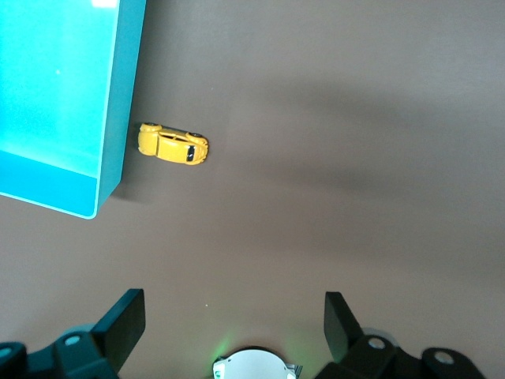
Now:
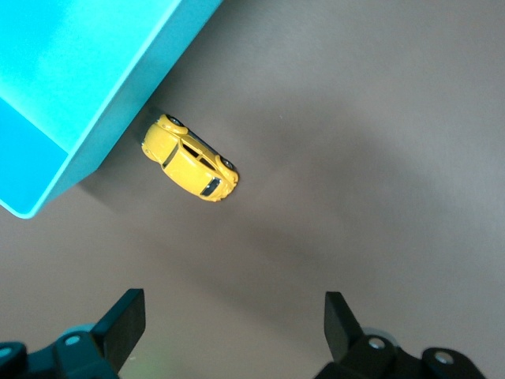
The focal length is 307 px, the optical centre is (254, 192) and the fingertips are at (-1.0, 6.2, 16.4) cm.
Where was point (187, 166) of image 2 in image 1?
[170, 147]
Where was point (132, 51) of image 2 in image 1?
[103, 93]
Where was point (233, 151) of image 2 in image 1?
[195, 126]
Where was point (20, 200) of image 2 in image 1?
[83, 210]
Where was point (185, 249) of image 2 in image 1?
[200, 206]
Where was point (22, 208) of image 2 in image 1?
[87, 213]
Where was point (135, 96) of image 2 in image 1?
[119, 119]
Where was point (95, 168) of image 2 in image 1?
[118, 180]
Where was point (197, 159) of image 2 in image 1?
[173, 139]
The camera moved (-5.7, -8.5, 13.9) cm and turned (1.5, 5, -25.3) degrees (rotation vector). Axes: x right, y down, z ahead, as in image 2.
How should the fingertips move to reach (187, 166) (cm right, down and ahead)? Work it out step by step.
In image 1: (170, 147)
Lens distortion: small
Corrected for the turn = (170, 147) rotated by (-1.5, -5, 25.3) degrees = (168, 116)
Shift in y = 116 - 166 = -50 px
Pixels from centre = 116 - 192 = -76 px
Depth = (focal length × move down - pixels from centre × move ahead) / shift = (307 × (-8.5) - (-76) × 13.9) / (-50) = (-2609.5 - (-1056.4)) / (-50) = -1553.1 / (-50) = 31.1 cm
Right of the camera = (x - centre x) × depth / focal length = (187 - 254) × 31.1 / 307 = -6.8 cm
Down from the camera = (y - centre y) × depth / focal length = (166 - 192) × 31.1 / 307 = -2.6 cm
Offset = (right, down, depth) - fingertips = (-6.8, -2.6, 31.1) - (-1.0, 6.2, 16.4) = (-5.8, -8.8, 14.7) cm
Between the fingers? no
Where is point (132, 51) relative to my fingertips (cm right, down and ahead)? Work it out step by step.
In image 1: (103, 93)
Lens distortion: small, but there's too little parallax to triangulate reliably
Depth by eye ≈ 30.1 cm
Right of the camera ≈ -12.1 cm
Down from the camera ≈ -14.0 cm
Offset = (right, down, depth) - fingertips = (-12.1, -14.0, 30.1) - (-1.0, 6.2, 16.4) = (-11.1, -20.2, 13.7) cm
Between the fingers? no
